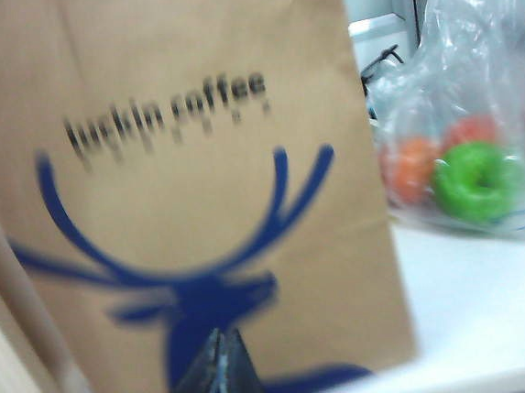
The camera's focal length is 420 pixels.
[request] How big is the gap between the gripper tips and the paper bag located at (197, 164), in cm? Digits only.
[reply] 14.2
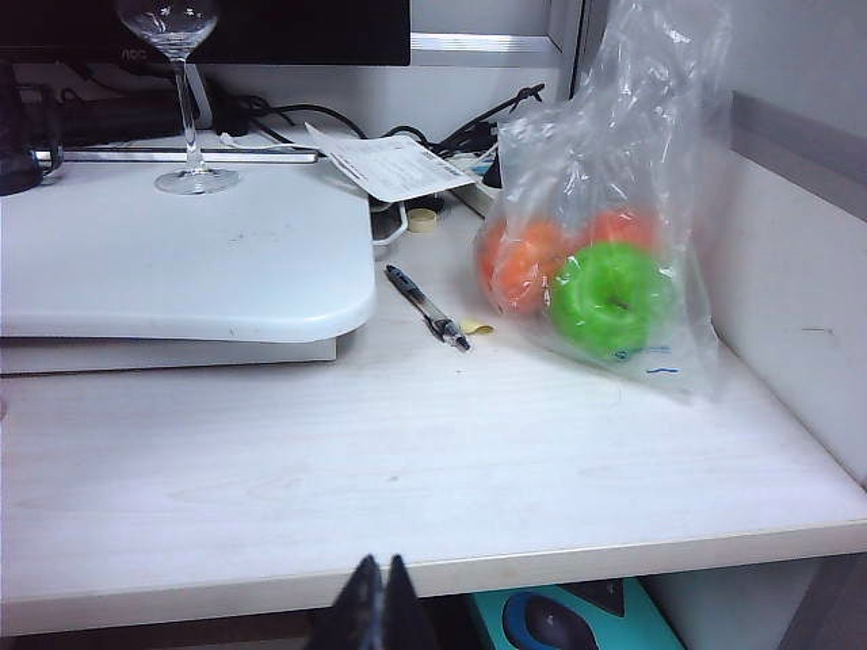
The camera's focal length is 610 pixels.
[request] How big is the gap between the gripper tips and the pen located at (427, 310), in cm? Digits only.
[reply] 39.4
